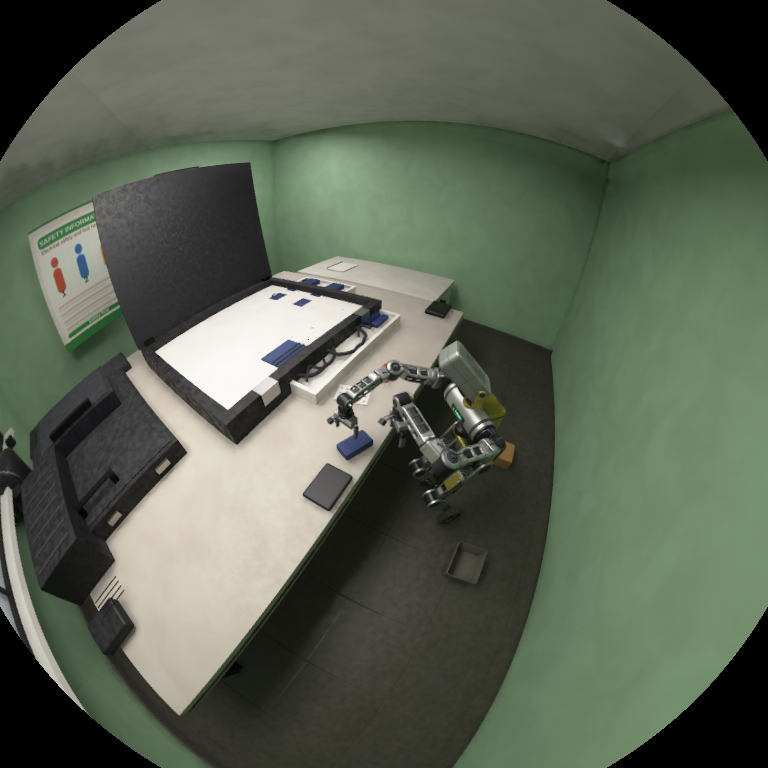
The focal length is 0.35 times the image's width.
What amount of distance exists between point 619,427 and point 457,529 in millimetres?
1390

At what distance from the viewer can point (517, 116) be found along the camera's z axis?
160.2 cm

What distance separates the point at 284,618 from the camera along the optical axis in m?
1.174

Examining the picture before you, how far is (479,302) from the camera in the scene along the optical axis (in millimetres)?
3933

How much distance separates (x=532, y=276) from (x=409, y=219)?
2062 mm

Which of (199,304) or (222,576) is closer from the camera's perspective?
(222,576)

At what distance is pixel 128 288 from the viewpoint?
1.431 m

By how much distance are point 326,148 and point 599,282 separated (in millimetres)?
4655

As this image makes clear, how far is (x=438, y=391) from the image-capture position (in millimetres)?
2932

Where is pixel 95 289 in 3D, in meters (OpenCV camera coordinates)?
(-3.684, -1.207, 1.808)

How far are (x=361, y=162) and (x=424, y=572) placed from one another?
5.239m

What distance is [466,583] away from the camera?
141.2 centimetres

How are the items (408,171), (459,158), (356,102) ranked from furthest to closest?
(408,171)
(459,158)
(356,102)

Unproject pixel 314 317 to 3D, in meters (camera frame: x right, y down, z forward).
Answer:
(-0.612, -0.586, 2.254)

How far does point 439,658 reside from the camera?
1.023 metres

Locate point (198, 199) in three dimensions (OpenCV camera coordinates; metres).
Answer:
(-1.815, -1.805, 1.725)

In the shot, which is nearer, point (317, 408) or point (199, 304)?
point (317, 408)

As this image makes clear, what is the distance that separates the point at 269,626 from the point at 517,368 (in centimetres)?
388.9

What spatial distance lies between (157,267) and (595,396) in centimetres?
403.5

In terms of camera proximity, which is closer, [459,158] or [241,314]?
[241,314]

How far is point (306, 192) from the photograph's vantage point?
3.993 meters

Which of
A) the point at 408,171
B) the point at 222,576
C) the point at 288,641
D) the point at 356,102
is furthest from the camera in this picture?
the point at 408,171

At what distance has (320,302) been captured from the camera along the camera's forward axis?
2.499m
